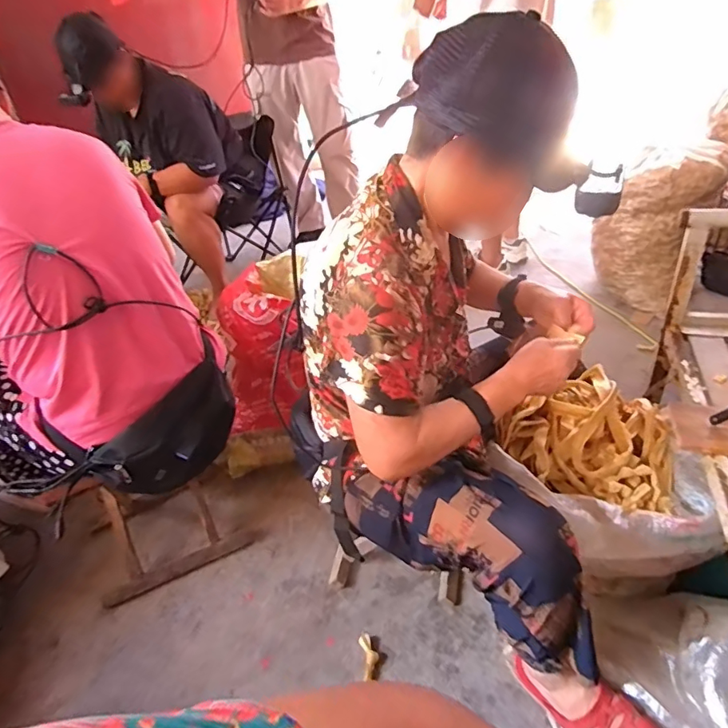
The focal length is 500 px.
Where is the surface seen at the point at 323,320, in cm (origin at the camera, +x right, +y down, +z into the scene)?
(-5.2, -5.6, 64.5)

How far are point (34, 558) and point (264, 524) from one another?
468mm

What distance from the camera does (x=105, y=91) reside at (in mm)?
1522

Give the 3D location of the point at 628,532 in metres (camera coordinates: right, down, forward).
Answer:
(0.385, 0.245, 0.734)

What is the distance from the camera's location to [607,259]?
5.609 ft

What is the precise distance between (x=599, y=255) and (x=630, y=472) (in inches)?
44.28

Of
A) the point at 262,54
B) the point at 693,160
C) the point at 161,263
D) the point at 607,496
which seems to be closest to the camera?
the point at 607,496

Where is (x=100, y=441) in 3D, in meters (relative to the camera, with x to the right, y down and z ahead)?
(-0.435, 0.128, 0.832)

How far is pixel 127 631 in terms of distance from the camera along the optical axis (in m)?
0.942

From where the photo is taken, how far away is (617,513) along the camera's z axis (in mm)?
756

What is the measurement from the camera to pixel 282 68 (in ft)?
6.371

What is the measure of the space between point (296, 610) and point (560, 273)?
1556 mm

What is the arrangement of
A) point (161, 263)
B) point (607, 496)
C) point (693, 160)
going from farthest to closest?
point (693, 160)
point (161, 263)
point (607, 496)

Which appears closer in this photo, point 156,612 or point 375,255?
point 375,255

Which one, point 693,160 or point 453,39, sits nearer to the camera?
point 453,39

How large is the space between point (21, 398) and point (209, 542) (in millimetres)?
467

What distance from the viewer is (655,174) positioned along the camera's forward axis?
5.099ft

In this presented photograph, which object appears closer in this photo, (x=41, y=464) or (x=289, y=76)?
(x=41, y=464)

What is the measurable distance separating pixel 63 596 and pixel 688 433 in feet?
3.918

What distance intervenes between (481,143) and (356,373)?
29.8 cm

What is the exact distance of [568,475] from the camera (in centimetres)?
85.8

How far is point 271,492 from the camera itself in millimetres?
1208

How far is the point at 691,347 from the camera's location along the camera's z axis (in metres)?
0.934
